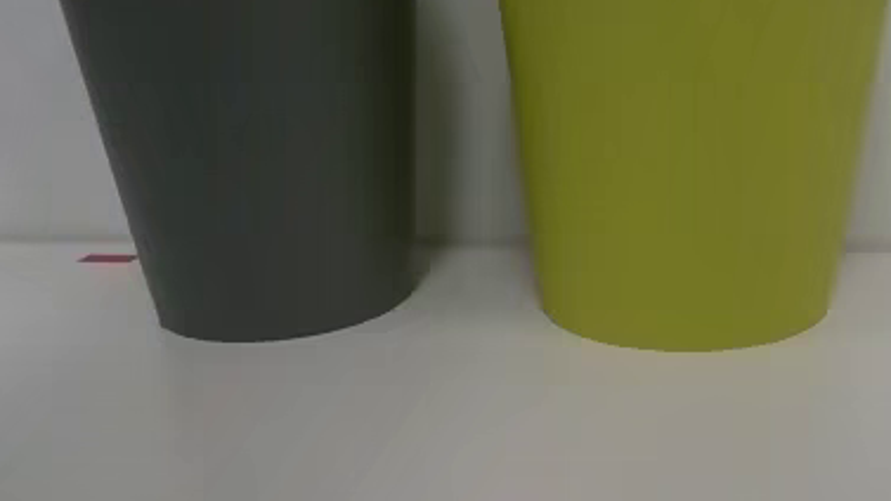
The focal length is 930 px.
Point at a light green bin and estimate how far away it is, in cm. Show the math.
Position in the image: (693, 46)
Endpoints: (515, 103), (878, 52)
Size in the image = sqrt((878 - 515)^2 + (103 - 52)^2) = 367 px
Physical size ≈ 16.7 cm
Depth = focal length * physical size / size in the image = 930 * 16.7 / 367 = 42.3 cm
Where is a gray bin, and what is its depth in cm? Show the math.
Position in the image: (249, 79)
Endpoints: (93, 100), (412, 100)
Size in the image = 412 - 93 = 319 px
Physical size ≈ 16.5 cm
Depth = focal length * physical size / size in the image = 930 * 16.5 / 319 = 48.1 cm
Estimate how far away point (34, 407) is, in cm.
44.6
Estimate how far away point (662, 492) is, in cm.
34.0
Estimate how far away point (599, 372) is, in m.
0.44
